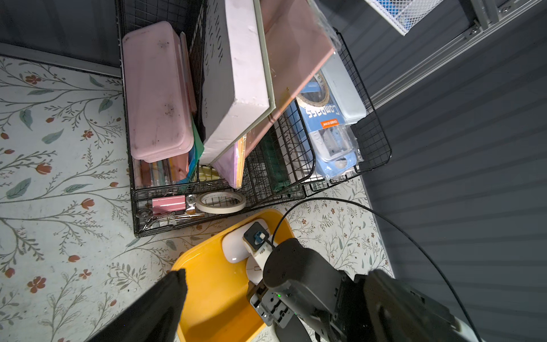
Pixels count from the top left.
distance from camera to the spot at (x=164, y=31)? In cm, please.
Answer:
29.9 cm
Along the camera's viewing axis, how much farther is the spot at (x=155, y=142) than the spot at (x=351, y=325)? In cm, please.
Answer:
8.5 cm
The spot at (x=391, y=177) or the spot at (x=165, y=166): which one is farther away from the camera?
Answer:
the spot at (x=391, y=177)
